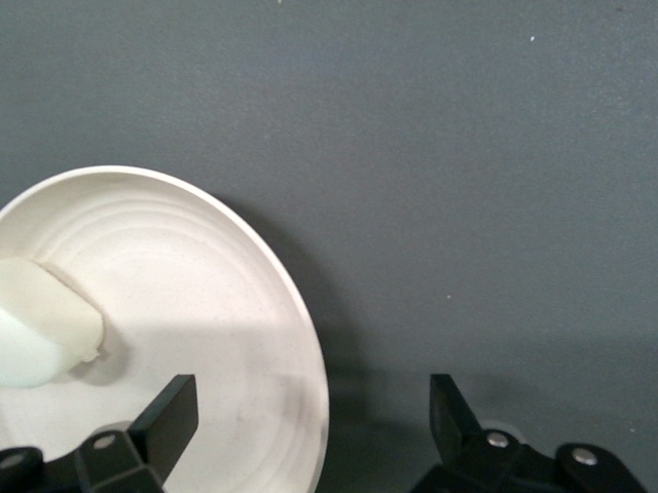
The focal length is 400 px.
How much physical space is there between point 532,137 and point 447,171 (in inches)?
1.44

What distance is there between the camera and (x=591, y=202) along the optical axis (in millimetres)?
162

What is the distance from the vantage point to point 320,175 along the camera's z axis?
0.184 metres

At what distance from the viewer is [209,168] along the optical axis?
0.195 m

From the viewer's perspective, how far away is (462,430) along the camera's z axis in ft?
0.370

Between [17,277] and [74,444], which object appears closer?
[17,277]

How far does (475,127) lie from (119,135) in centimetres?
17.4

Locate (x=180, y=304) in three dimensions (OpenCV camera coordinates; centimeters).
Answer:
(-7.4, 2.8, 19.3)

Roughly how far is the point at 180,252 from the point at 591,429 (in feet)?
0.655

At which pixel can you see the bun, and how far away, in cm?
(41, 324), 17.5 cm

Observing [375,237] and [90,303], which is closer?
[375,237]

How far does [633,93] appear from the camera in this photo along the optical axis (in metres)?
0.157

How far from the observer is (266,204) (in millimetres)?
190

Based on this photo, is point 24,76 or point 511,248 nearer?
point 511,248

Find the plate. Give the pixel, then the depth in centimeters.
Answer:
(206, 298), 18.9 centimeters

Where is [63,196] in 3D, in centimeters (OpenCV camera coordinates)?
(-12.8, -2.5, 18.8)

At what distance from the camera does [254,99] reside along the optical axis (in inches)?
7.38

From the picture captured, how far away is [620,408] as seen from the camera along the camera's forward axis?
165mm

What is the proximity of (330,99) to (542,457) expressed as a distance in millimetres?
156
